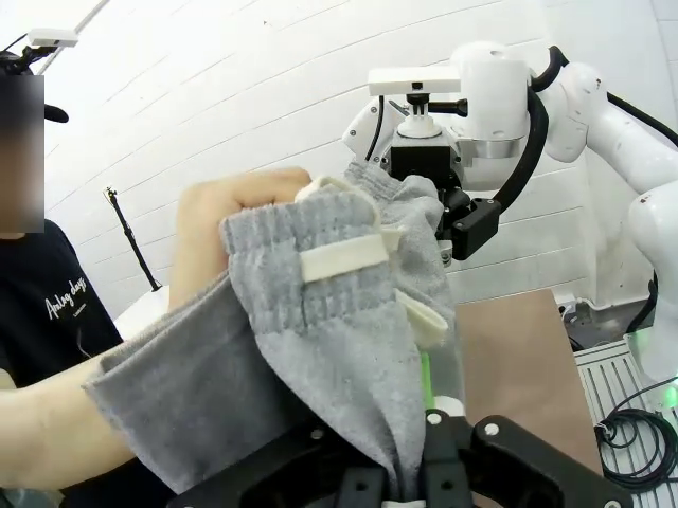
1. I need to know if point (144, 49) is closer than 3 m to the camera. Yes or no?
yes
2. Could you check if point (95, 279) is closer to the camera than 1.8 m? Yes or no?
no
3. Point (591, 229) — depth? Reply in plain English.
1.49 m from the camera.
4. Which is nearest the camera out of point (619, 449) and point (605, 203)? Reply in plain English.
Point (619, 449) is nearer the lens.
